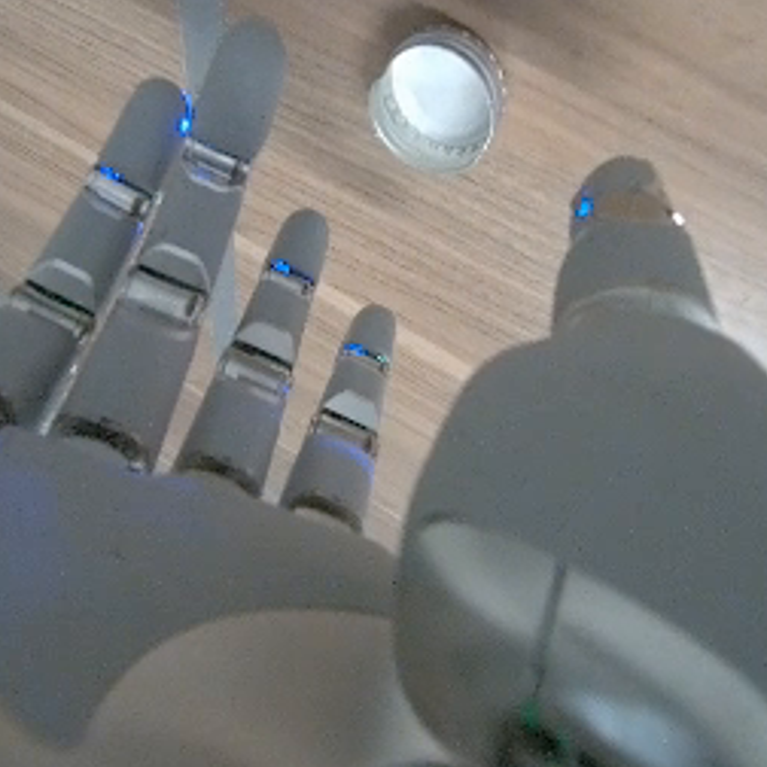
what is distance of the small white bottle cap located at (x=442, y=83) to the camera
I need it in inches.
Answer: Approx. 8 in
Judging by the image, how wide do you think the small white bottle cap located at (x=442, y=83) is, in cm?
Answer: Approx. 3 cm
